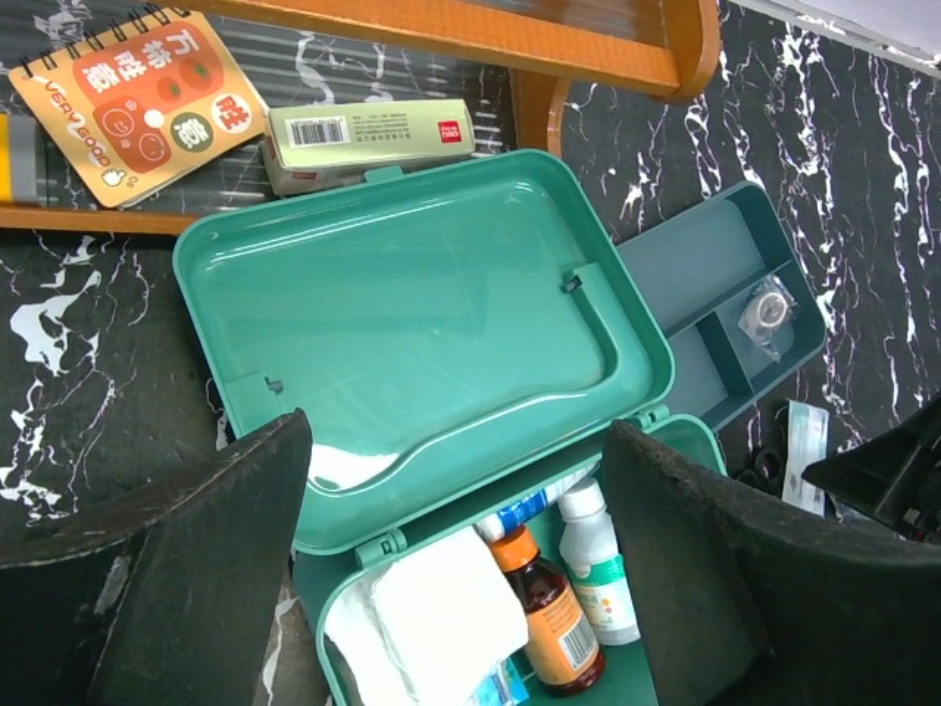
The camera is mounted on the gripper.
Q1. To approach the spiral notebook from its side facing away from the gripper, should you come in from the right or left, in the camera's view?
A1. left

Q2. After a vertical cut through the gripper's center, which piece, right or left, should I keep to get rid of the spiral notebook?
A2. right

